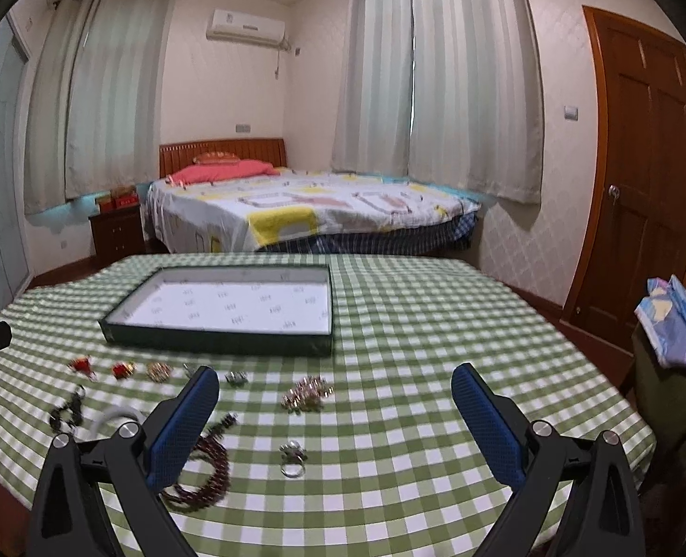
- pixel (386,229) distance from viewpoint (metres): 1.07
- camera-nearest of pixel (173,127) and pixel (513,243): pixel (513,243)
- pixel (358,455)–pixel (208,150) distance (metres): 2.86
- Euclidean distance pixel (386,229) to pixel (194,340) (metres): 0.88
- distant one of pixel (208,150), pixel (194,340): pixel (208,150)
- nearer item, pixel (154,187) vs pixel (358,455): pixel (358,455)
